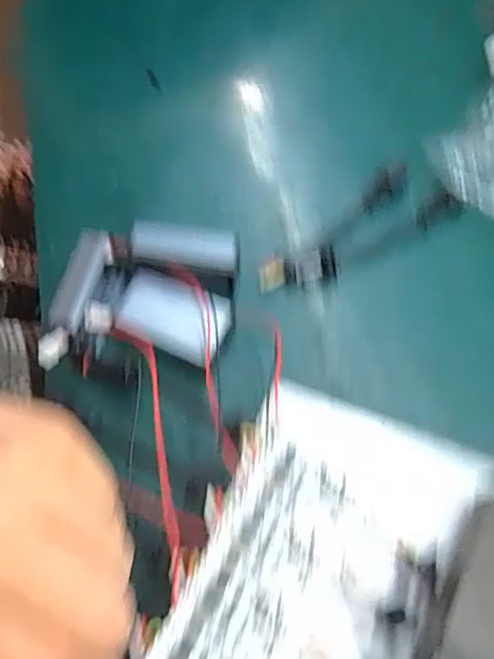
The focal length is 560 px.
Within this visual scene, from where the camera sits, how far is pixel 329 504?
20.0 centimetres

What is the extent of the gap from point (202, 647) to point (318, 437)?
8.0 cm

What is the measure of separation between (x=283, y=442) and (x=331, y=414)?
0.021 metres

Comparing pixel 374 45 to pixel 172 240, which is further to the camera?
pixel 374 45

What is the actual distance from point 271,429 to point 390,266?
0.121m

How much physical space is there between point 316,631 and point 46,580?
91mm

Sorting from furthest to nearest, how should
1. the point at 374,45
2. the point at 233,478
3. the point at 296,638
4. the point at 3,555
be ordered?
the point at 374,45, the point at 233,478, the point at 296,638, the point at 3,555

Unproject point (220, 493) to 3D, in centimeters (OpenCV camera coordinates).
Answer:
(-1.0, 5.9, 20.2)

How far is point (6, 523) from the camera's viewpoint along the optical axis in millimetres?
131

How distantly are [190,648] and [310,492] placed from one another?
0.064 metres

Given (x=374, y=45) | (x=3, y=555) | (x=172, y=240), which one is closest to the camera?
(x=3, y=555)

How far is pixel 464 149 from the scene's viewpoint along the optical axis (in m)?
0.292

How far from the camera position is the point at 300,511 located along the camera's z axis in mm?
200

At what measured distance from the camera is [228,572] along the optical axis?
0.192 metres

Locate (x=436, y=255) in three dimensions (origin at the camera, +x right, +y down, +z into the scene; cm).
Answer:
(9.5, -3.7, 28.6)

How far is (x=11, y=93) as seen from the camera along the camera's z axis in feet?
4.773

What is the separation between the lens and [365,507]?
19.7 cm

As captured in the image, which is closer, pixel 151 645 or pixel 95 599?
pixel 95 599

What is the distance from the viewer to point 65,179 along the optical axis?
2.234ft

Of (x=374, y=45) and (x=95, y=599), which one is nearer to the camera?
(x=95, y=599)

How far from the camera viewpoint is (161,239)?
0.854 ft

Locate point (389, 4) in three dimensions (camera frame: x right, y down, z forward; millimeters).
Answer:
(116, -267, 461)

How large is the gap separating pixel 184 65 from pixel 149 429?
1.426 feet
